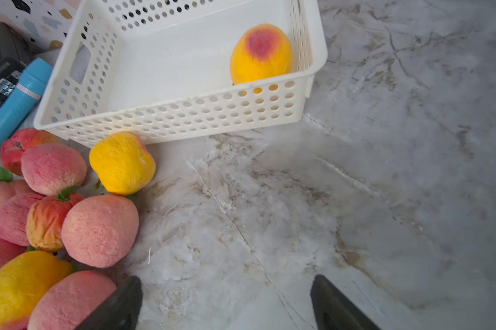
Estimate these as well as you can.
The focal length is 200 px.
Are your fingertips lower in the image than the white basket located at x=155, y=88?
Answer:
yes
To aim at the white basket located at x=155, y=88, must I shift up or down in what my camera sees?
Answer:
up
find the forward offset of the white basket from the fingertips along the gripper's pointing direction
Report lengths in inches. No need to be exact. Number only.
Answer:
11
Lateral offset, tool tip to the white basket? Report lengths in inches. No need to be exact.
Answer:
left: 5
